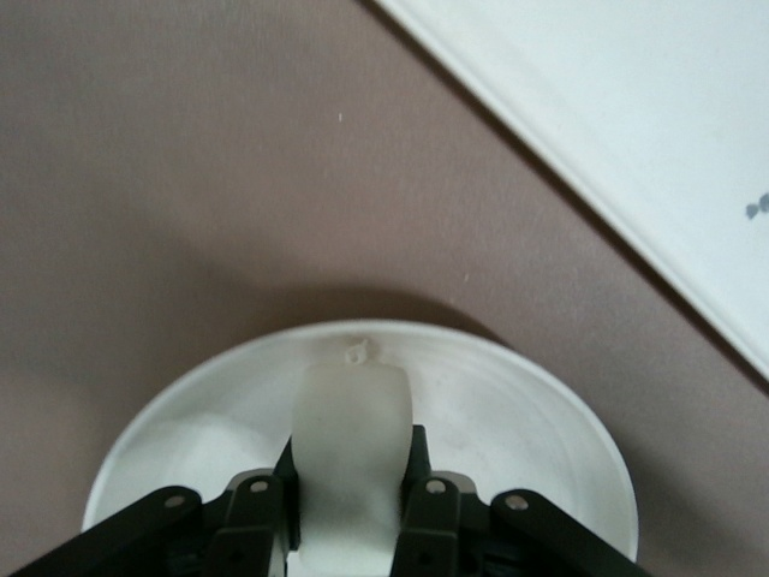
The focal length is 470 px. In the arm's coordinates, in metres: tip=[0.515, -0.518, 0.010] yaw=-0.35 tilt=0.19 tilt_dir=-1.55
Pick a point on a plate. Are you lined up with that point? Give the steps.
Plate: pixel (506, 426)
Going straight down, the gripper lands at: (359, 469)
Gap right in the image: about 0.056 m
Gap up in the image: about 0.007 m
Image right, in the arm's axes = (cos(yaw), sin(yaw)) = (cos(-0.35), sin(-0.35)) = (0.939, -0.343)
Image up, in the arm's axes = (-sin(yaw), cos(yaw)) = (0.343, 0.939)
Move = gap right * image right + gap up * image up = 0.056 * (0.939, -0.343) + 0.007 * (0.343, 0.939) = (0.055, -0.013) m
New position = tip + move = (0.515, -0.518) + (0.055, -0.013) = (0.570, -0.531) m
Length of the move = sqrt(0.055^2 + (-0.013)^2) = 0.057 m
Lined up (within 0.02 m)? 0.057 >= 0.02, so no
